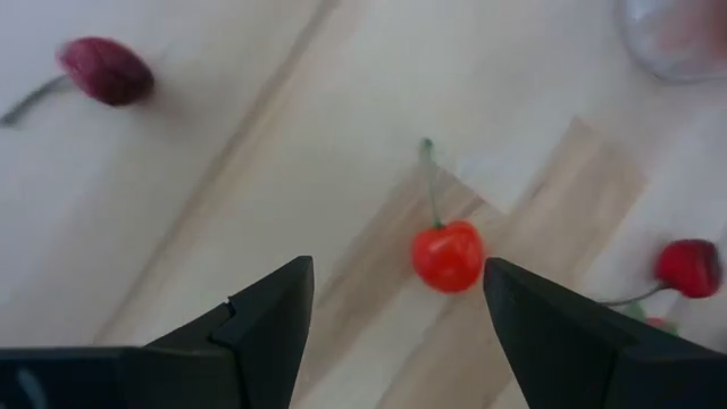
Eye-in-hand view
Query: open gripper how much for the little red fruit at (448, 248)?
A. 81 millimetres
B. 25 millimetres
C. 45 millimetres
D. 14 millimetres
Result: B
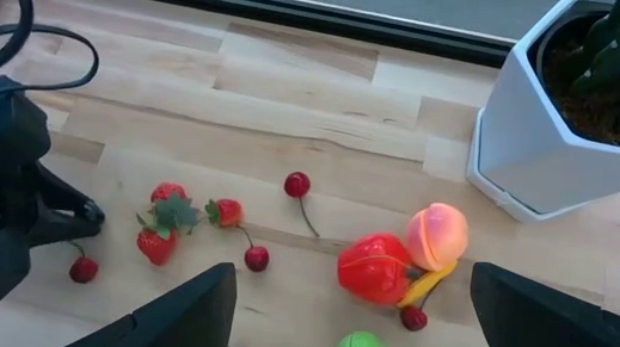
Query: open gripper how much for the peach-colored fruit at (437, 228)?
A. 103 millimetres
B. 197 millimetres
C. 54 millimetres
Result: C
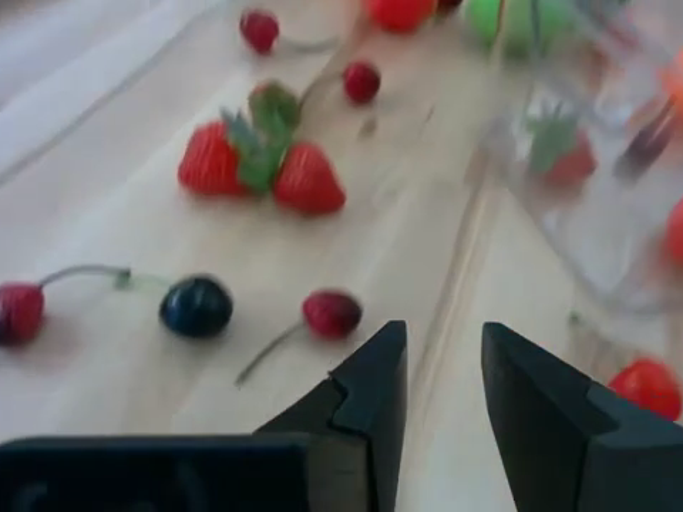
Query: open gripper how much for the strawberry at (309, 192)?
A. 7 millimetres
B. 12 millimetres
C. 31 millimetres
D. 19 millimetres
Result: C
